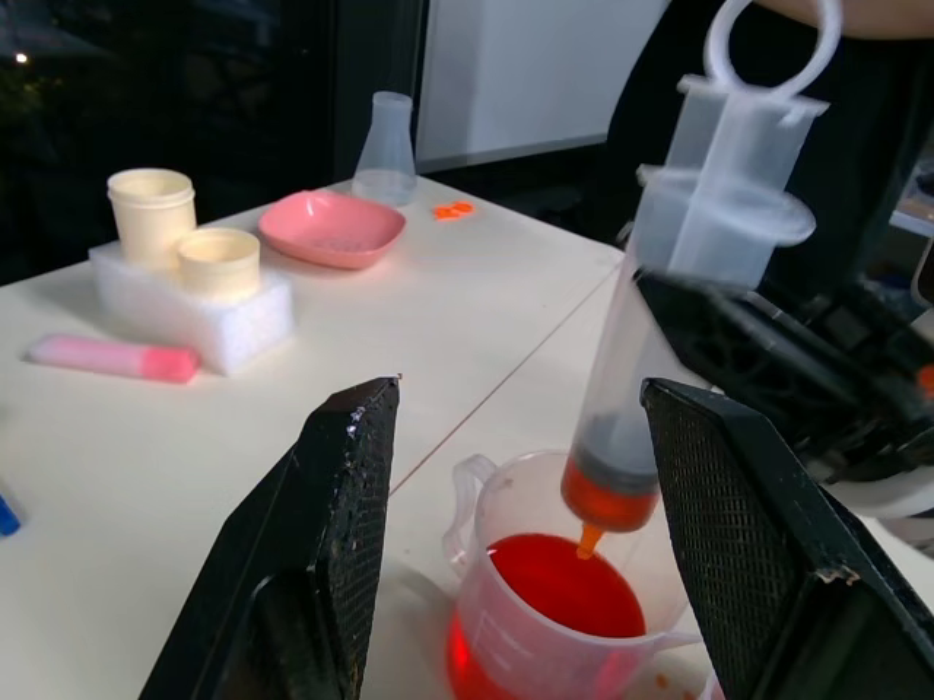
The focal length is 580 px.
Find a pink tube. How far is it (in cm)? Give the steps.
Pixel: (108, 359)
Edges: (27, 348), (198, 368)
Size in pixels = √((198 - 27)² + (368 - 348)²) = 172 px
Actual size ≈ 12.4 cm
Depth = focal length × actual size / size in pixels = 580 × 12.4 / 172 = 41.8 cm
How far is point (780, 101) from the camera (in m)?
0.14
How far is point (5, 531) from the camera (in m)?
0.30
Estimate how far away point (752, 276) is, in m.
0.16
